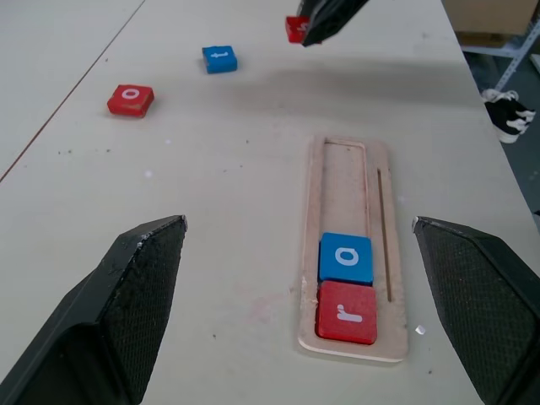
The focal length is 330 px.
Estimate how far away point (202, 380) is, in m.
0.162
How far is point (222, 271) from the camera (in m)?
0.195
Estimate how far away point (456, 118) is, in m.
0.303
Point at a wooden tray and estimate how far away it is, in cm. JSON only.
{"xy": [349, 191], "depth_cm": 23.6}
